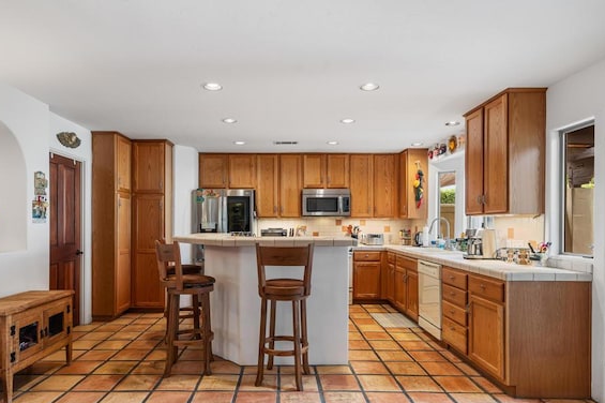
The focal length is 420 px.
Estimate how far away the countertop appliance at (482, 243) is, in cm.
387.9
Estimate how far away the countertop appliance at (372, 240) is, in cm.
650.8
